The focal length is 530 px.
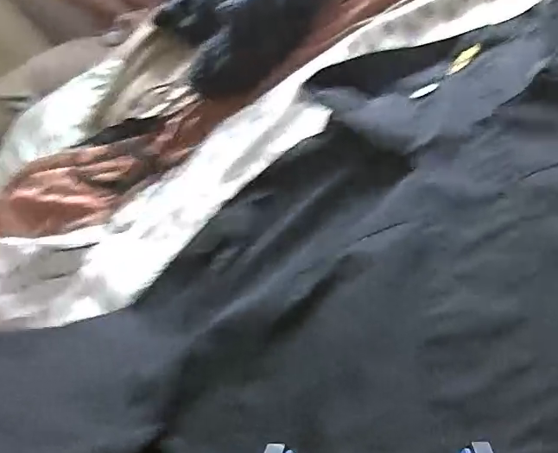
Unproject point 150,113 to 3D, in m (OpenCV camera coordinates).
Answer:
(-0.205, -0.182, 0.818)

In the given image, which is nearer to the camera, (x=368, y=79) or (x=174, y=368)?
(x=174, y=368)

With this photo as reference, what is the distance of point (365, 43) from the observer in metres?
0.524

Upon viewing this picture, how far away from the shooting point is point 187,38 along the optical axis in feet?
3.151

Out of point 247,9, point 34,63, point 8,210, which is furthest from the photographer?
point 34,63

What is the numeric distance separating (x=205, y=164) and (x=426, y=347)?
1.454 ft

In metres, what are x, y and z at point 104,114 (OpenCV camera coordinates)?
(-0.333, -0.220, 0.964)

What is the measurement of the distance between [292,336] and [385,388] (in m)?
0.081

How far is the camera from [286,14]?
0.650m

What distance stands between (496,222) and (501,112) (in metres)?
0.096

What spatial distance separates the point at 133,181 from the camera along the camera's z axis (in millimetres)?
804

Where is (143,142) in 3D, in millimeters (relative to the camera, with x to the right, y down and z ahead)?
(-210, -133, 803)

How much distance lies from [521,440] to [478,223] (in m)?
0.122

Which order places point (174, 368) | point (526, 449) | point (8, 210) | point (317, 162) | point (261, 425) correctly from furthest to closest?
point (8, 210)
point (317, 162)
point (174, 368)
point (261, 425)
point (526, 449)

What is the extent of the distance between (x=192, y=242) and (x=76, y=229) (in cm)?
41.4

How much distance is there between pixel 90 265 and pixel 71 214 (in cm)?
22.2

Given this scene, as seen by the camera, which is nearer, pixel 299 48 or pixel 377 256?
pixel 377 256

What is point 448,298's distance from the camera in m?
0.229

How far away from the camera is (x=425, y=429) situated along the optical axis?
0.191 metres

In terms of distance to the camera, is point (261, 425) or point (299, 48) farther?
point (299, 48)

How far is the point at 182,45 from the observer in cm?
99.1

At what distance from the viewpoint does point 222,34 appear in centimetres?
71.4

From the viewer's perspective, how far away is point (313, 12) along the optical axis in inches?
25.92
